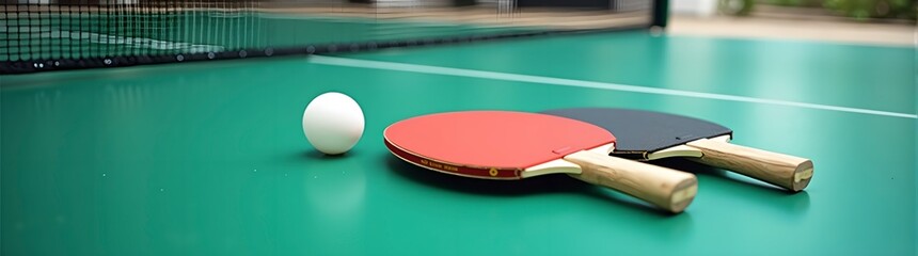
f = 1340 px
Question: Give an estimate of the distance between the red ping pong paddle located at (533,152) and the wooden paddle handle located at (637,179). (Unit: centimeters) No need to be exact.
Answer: 8

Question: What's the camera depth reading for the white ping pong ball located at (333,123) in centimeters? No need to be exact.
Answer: 90

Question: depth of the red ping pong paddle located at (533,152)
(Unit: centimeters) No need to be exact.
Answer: 83

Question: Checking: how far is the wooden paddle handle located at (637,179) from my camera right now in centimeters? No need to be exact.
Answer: 78

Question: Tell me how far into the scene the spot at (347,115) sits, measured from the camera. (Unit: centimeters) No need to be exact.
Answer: 90

